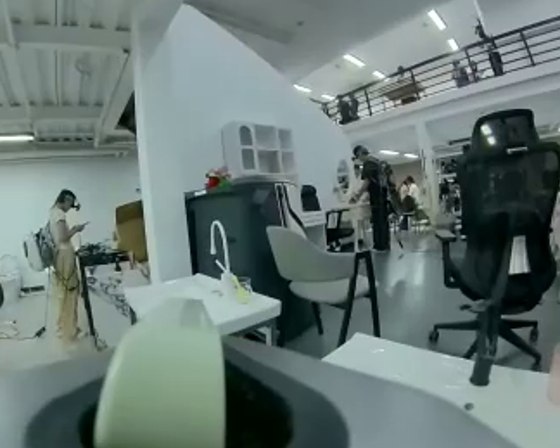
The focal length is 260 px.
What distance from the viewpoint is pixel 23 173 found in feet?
9.74

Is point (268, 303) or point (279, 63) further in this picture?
point (279, 63)

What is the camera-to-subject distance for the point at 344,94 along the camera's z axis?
23.001ft

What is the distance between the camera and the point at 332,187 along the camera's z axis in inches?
177.71

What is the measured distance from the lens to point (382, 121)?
611.7 cm

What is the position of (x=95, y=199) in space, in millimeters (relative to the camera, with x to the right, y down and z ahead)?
(-3283, -416, 3896)

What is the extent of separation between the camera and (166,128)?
63.55 inches

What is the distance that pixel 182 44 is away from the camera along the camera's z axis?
8.444ft

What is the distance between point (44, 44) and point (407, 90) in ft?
23.21

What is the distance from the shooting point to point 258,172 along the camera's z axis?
10.175 ft

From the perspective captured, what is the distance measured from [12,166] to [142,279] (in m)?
3.87

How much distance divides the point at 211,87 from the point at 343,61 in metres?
5.59

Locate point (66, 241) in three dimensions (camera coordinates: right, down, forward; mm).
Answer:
(-2064, 208, 1994)

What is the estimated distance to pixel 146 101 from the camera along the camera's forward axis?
1503 mm

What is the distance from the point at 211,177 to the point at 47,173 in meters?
4.02

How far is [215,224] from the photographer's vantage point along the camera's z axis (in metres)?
1.24

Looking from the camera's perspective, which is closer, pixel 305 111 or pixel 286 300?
pixel 286 300

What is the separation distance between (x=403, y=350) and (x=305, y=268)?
612mm

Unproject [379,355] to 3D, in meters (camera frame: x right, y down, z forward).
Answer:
(0.273, 0.340, 0.671)

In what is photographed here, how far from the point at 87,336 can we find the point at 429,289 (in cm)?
333.5

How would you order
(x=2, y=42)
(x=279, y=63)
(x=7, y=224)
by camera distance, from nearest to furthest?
(x=2, y=42)
(x=7, y=224)
(x=279, y=63)

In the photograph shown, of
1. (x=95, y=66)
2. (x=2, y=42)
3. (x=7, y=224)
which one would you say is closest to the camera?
(x=2, y=42)

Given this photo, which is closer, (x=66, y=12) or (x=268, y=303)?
(x=268, y=303)
